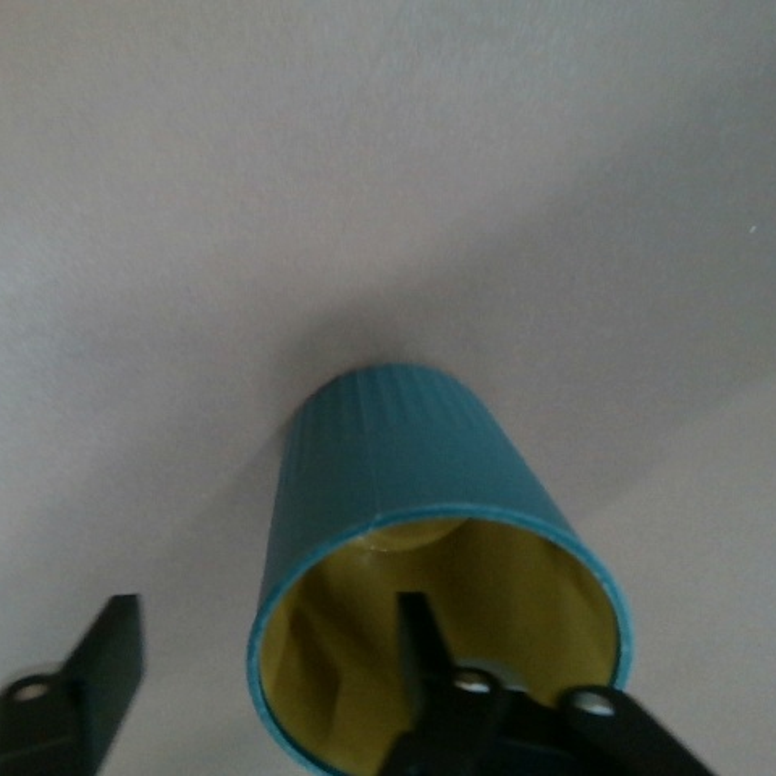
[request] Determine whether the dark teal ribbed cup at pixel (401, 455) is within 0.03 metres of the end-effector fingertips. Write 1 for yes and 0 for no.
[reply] 0
